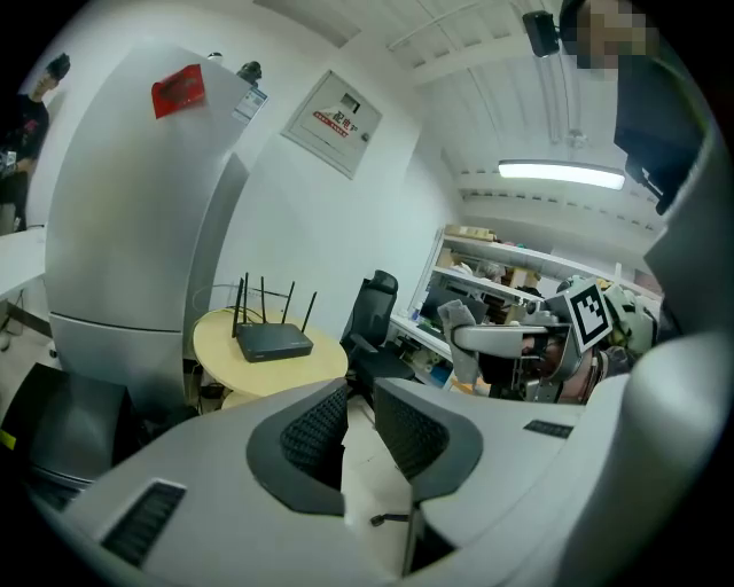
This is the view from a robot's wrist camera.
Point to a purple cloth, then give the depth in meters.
Can't see any purple cloth.

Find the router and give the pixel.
<272, 341>

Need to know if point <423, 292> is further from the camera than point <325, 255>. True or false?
True.

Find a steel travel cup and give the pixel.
No steel travel cup in view.

